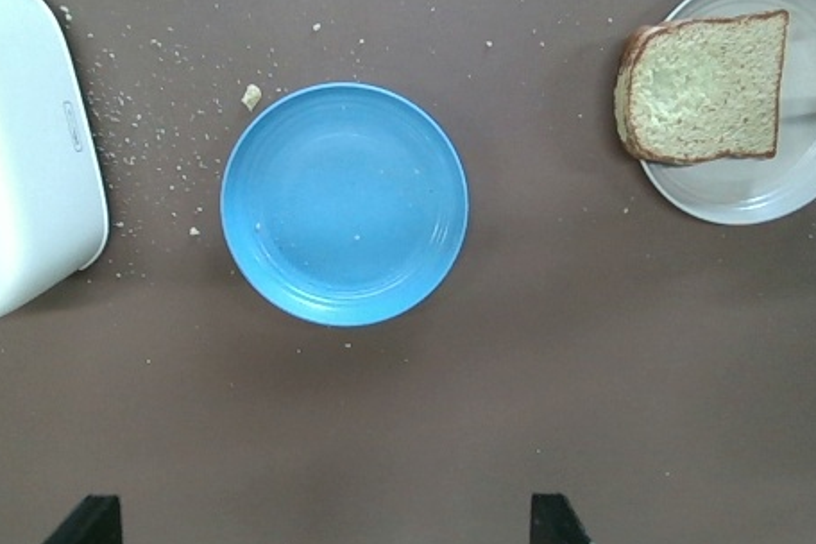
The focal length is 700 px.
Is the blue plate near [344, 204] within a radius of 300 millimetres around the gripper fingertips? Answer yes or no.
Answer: no
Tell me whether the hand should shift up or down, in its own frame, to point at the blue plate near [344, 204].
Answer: up
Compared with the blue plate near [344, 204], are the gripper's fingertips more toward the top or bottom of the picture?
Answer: bottom
